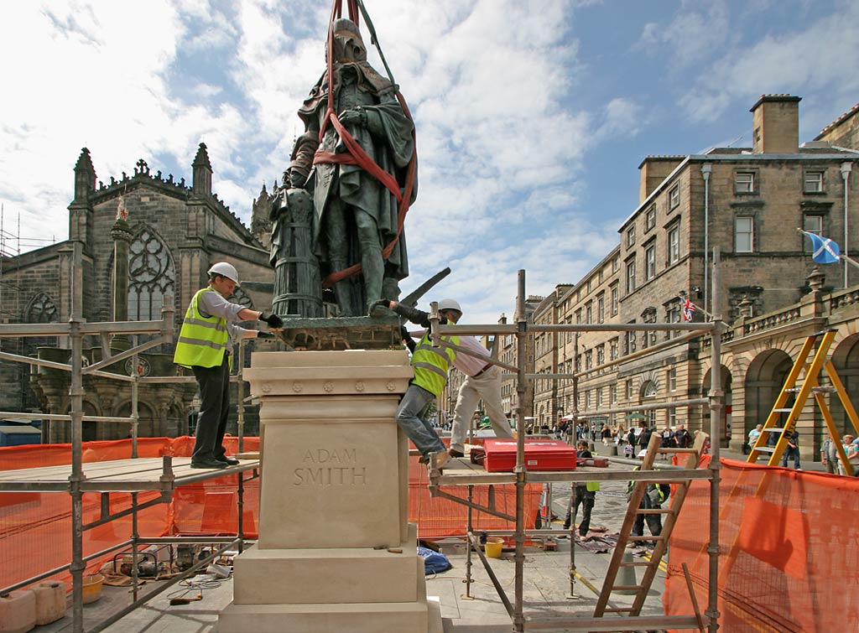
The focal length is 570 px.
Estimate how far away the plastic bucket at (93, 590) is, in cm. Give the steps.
Edge pixels: (93, 573), (93, 603)
Physical size ≈ 33.5 cm
Size in the image = 603 - 573 = 30 px
Distance from the camera = focal length · physical size / size in the image = 570 · 33.5 / 30 = 636.5 cm
